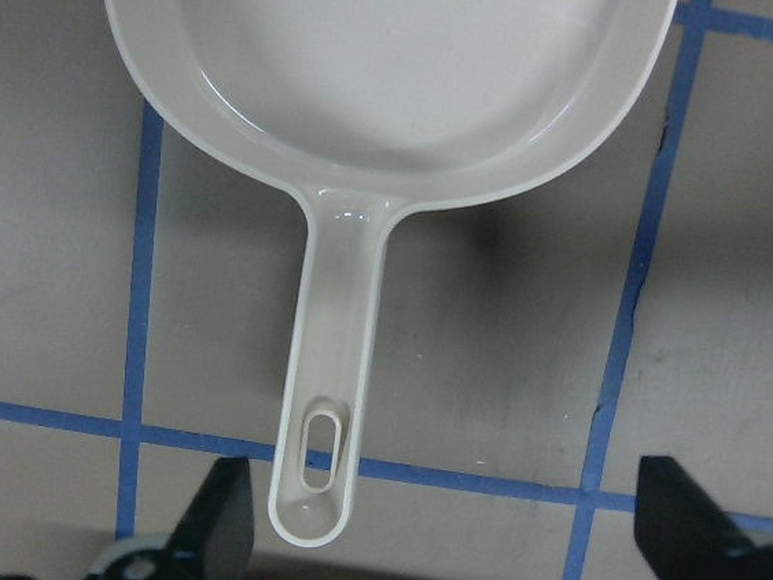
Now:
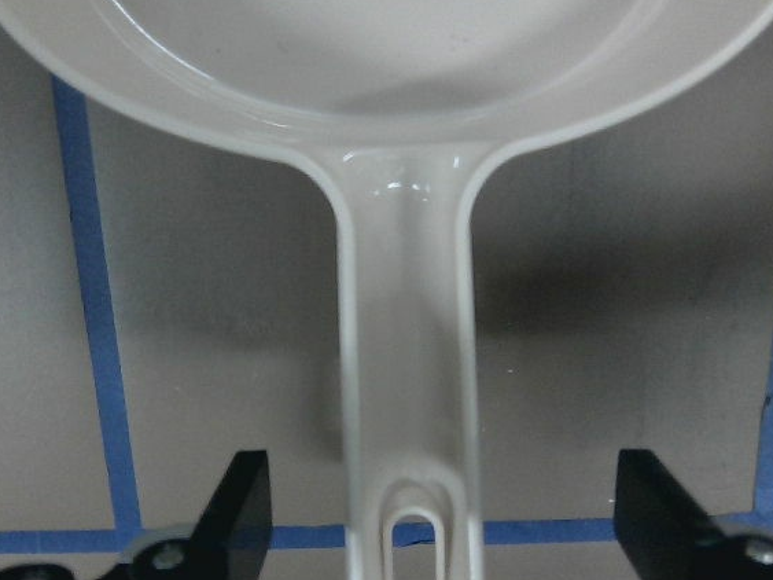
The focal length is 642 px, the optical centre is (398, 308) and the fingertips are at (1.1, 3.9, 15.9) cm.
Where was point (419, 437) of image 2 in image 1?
[339, 371]
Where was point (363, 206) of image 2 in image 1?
[326, 224]
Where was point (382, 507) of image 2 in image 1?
[306, 409]
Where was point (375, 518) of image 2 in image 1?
[300, 414]
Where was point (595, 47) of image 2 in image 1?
[504, 149]
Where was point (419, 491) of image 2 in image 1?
[331, 404]
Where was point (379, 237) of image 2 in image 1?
[332, 245]
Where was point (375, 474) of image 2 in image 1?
[305, 390]
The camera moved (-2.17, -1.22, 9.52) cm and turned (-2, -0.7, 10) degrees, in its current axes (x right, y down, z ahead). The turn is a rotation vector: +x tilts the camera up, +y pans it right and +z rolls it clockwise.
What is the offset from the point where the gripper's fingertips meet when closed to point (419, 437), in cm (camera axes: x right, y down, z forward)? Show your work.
Same point in image 1: (339, 371)
Lens distortion: small
Without the rotation = (339, 371) rotated by (2, 0.7, -10) degrees = (357, 357)
Parallax in y = 357 - 437 = -80 px
Pixels from centre = 357 - 308 = 49 px
Depth = (focal length · move down - pixels from centre · move ahead) / parallax = (642 · (-1.22) - 49 · 9.52) / (-80) = (-783.24 - 466.48) / (-80) = -1249.72 / (-80) = 15.6 cm
Right of the camera = (x - centre x) · depth / focal length = (419 - 398) · 15.6 / 642 = 0.5 cm
Down from the camera = (y - centre y) · depth / focal length = (437 - 308) · 15.6 / 642 = 3.1 cm
Offset = (right, down, depth) - fingertips = (0.5, 3.1, 15.6) - (1.1, 3.9, 15.9) = (-0.6, -0.8, -0.3) cm
If I closed now, would that point be between the fingertips? yes
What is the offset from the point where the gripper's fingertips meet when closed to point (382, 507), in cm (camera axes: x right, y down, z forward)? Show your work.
Same point in image 1: (306, 409)
Lens distortion: small
Without the rotation = (306, 409) rotated by (2, 0.7, -10) degrees = (331, 400)
Parallax in y = 400 - 507 = -107 px
Pixels from centre = 400 - 308 = 92 px
Depth = (focal length · move down - pixels from centre · move ahead) / parallax = (642 · (-1.22) - 92 · 9.52) / (-107) = (-783.24 - 875.84) / (-107) = -1659.08 / (-107) = 15.5 cm
Right of the camera = (x - centre x) · depth / focal length = (382 - 398) · 15.5 / 642 = -0.4 cm
Down from the camera = (y - centre y) · depth / focal length = (507 - 308) · 15.5 / 642 = 4.8 cm
Offset = (right, down, depth) - fingertips = (-0.4, 4.8, 15.5) - (1.1, 3.9, 15.9) = (-1.5, 0.9, -0.4) cm
If I closed now, would that point be between the fingertips? yes
